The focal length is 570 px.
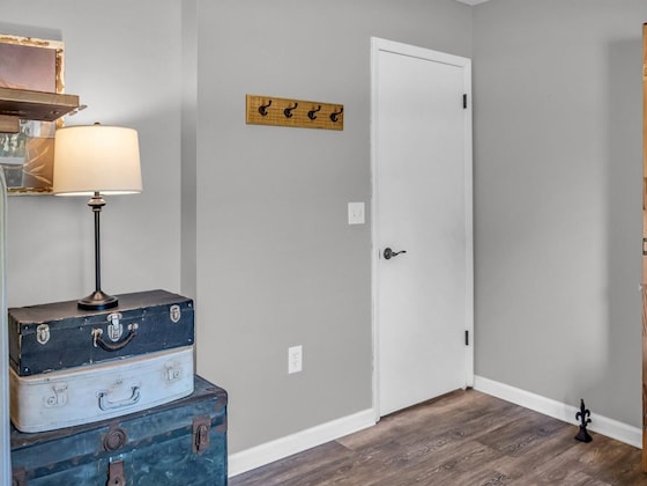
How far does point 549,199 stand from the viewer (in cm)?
317

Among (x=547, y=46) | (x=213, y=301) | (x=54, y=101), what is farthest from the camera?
(x=547, y=46)

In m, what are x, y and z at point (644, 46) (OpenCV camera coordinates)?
(1.36, -0.83, 2.40)

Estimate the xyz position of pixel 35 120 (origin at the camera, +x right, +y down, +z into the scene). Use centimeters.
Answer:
(-105, -44, 203)

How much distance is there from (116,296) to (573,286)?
7.73 ft

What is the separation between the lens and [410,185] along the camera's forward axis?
3245 millimetres

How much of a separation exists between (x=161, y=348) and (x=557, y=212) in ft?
7.50

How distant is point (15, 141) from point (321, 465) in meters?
1.88

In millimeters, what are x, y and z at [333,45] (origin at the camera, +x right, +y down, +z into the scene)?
(49, -985, 2813)

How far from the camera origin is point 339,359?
293 centimetres

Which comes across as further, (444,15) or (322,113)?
(444,15)

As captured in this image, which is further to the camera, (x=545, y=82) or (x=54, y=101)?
(x=545, y=82)

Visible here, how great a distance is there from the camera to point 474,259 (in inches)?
141

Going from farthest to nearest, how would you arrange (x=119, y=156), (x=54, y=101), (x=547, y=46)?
(x=547, y=46)
(x=119, y=156)
(x=54, y=101)

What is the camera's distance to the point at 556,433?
2974 millimetres

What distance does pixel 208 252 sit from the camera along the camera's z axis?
2.44 meters

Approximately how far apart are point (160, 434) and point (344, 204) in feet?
4.92

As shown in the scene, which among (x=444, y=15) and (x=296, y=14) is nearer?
(x=296, y=14)

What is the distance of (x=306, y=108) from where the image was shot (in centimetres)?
271

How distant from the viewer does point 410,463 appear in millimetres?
2658

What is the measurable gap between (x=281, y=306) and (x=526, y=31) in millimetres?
2095

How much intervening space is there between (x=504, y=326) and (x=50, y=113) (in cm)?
273

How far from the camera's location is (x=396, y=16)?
3.08 metres
